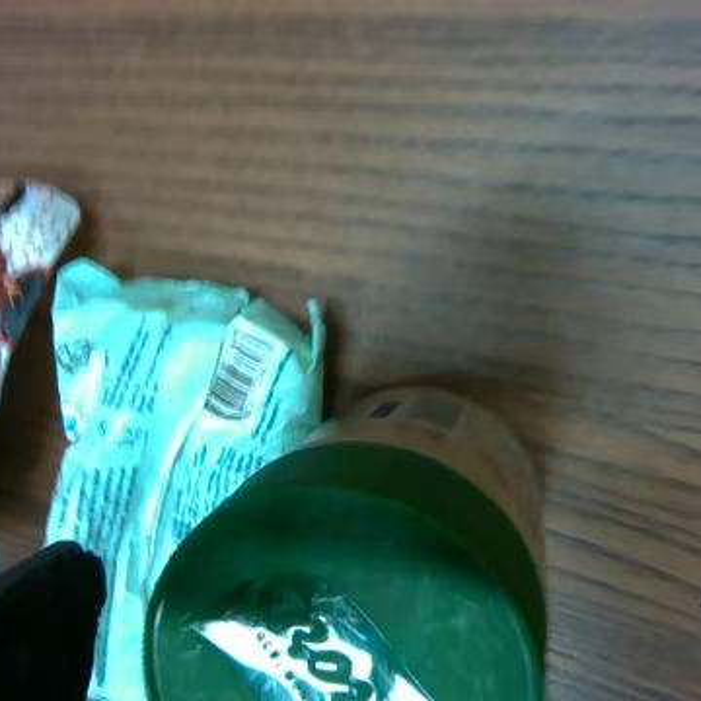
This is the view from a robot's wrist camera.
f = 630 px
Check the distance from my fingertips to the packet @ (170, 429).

9.3cm

